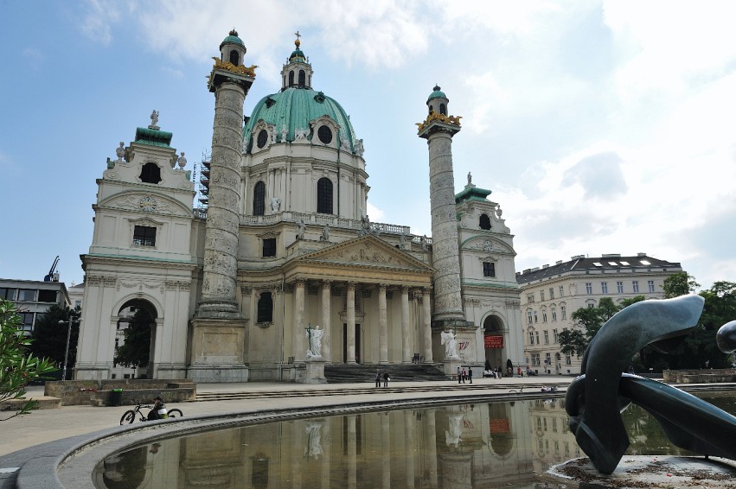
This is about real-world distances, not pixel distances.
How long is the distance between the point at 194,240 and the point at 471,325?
23.5 meters

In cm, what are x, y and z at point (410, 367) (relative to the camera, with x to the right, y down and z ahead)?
(318, 924, 3885)

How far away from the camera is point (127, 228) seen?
119 feet

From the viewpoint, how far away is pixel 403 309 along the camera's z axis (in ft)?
135

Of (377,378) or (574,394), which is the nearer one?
(574,394)

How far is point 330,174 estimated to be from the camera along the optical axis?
4970 centimetres

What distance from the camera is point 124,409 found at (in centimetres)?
1866

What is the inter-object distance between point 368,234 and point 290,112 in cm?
1897

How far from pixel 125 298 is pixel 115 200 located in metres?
6.97

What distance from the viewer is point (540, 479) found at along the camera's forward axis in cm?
788

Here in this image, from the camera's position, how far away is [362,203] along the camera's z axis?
5173 cm

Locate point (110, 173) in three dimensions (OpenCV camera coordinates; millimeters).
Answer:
(-18291, -5066, 36771)

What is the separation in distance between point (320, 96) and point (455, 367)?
3097cm

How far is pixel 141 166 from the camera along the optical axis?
37.9 meters

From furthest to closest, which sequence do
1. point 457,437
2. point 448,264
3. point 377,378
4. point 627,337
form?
point 448,264 > point 377,378 > point 457,437 > point 627,337

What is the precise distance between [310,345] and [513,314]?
24.0m

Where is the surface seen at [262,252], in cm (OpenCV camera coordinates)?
(-876, 68, 4298)

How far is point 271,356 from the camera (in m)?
39.7

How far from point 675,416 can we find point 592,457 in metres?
1.37

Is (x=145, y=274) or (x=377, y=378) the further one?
(x=145, y=274)

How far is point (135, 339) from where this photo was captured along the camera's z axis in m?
47.6

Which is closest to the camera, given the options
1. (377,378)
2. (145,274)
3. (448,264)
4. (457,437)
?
(457,437)
